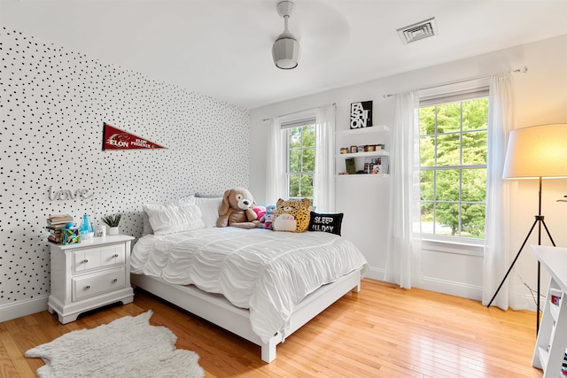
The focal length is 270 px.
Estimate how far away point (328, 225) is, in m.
2.896
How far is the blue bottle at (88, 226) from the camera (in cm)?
255.5
